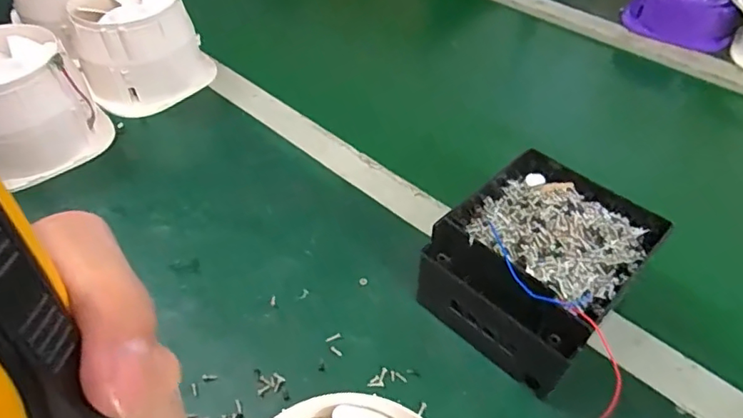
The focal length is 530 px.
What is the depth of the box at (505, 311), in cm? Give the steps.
Endpoints: (587, 177), (466, 341)
Physical size ≈ 15.1 cm
Size in pixels = √((587 − 466)² + (341 − 177)²) = 204 px
Depth = focal length × physical size / size in pixels = 530 × 15.1 / 204 = 39.2 cm
